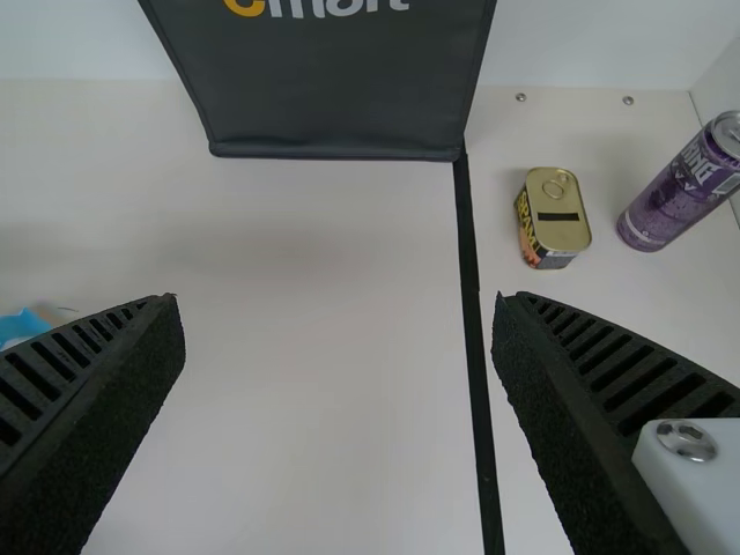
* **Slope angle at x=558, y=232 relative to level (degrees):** 2
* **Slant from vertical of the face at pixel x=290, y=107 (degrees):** 1
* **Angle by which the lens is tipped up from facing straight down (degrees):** 25
